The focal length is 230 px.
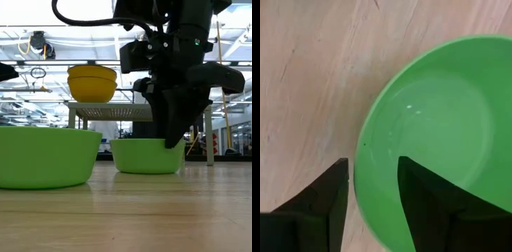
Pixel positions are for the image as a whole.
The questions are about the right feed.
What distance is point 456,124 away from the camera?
151 mm

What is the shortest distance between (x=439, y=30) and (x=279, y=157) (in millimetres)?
123

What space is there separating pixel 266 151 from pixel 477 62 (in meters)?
0.127

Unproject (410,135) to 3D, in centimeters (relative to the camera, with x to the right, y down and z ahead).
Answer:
(1.4, 0.6, 14.4)

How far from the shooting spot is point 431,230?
0.074 meters

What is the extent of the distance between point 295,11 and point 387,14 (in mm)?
52

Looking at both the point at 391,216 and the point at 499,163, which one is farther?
the point at 499,163

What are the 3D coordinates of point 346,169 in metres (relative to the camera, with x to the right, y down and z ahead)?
(-0.016, 0.018, 0.090)

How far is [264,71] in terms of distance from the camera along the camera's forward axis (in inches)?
4.56

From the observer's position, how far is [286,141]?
0.126 meters

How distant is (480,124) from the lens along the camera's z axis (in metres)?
0.156

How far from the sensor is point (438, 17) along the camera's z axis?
0.143 metres

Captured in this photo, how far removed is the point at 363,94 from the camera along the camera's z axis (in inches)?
5.36

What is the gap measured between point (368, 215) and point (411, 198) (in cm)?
3.4

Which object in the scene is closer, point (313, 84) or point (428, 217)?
point (428, 217)

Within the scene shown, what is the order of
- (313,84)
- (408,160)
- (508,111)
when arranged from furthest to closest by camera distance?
(508,111) > (313,84) > (408,160)

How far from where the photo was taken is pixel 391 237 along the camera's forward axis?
0.113m
